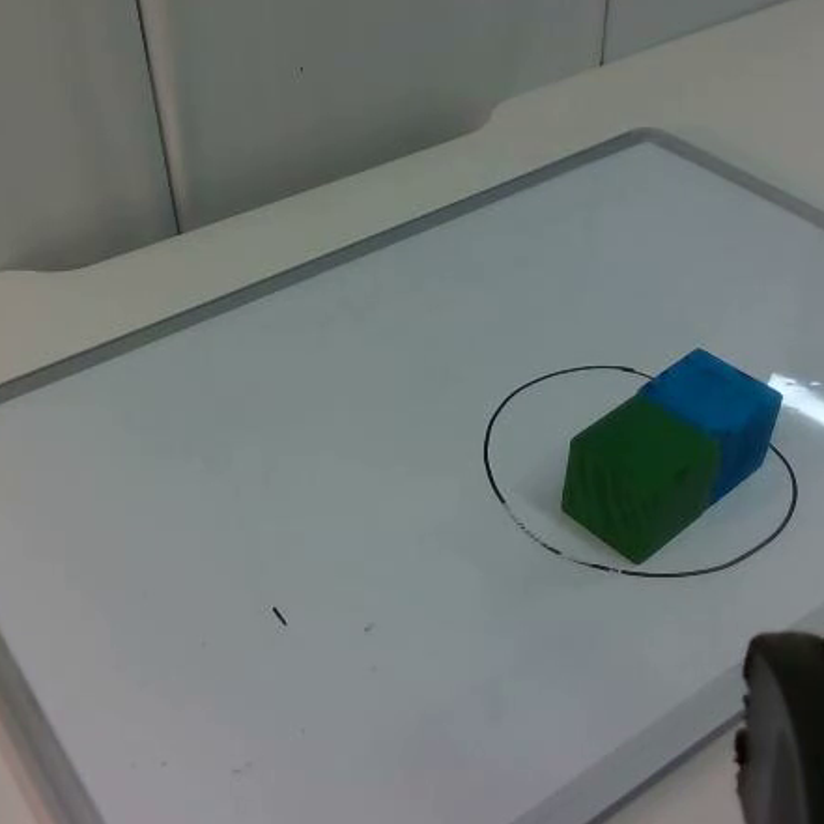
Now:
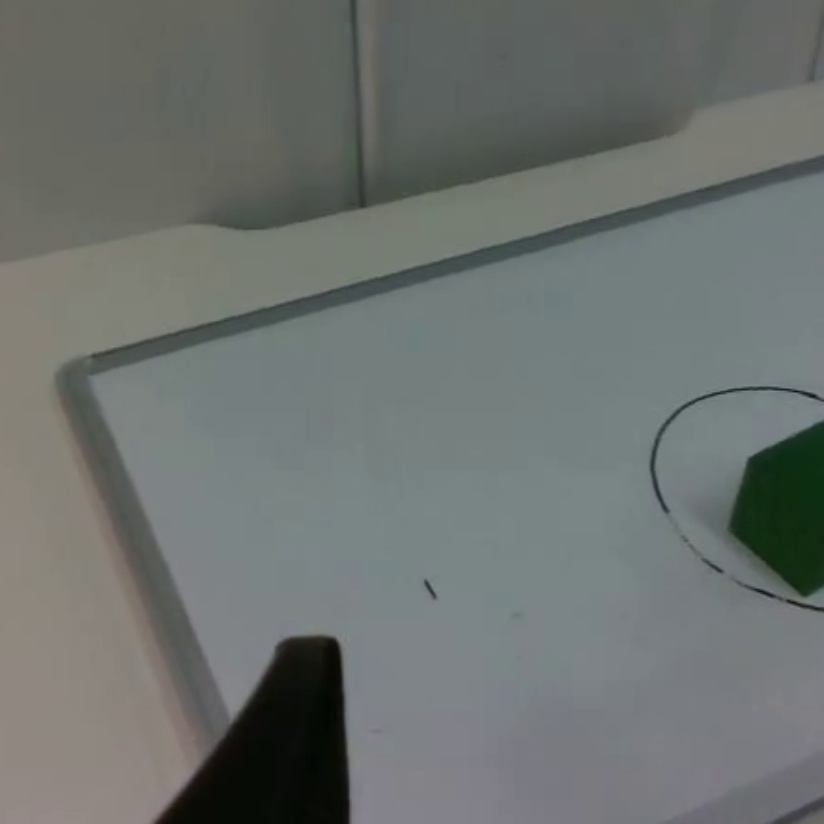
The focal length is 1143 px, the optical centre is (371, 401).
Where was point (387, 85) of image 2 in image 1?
[185, 109]
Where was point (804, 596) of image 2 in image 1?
[637, 565]
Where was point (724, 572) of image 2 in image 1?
[561, 554]
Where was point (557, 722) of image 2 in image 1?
[415, 728]
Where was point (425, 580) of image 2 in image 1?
[273, 607]
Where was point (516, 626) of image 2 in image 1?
[367, 639]
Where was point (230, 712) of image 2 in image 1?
[84, 783]
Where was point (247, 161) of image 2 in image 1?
[50, 201]
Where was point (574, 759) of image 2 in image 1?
[435, 763]
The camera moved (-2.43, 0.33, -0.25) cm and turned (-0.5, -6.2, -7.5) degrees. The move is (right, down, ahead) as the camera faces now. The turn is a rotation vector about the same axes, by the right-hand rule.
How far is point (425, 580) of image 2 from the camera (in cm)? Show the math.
In image 1: (273, 607)
Lens distortion: small
Without the rotation = (273, 607) rotated by (0.5, 6.2, 7.5) degrees = (371, 589)
Shift in x = 371 - 425 = -54 px
Pixels from centre = 371 - 371 = 0 px
Depth = (focal length · move right - pixels from centre · move ahead) / shift = (1143 · (-2.43) - 0 · (-0.25)) / (-54) = (-2777.49 - 0) / (-54) = -2777.49 / (-54) = 51.4 cm
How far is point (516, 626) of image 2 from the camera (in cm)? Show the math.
In image 1: (367, 639)
Lens distortion: small
Without the rotation = (367, 639) rotated by (0.5, 6.2, 7.5) degrees = (460, 635)
Shift in x = 460 - 516 = -56 px
Pixels from centre = 460 - 371 = 89 px
Depth = (focal length · move right - pixels from centre · move ahead) / shift = (1143 · (-2.43) - 89 · (-0.25)) / (-56) = (-2777.49 - (-22.25)) / (-56) = -2755.24 / (-56) = 49.2 cm
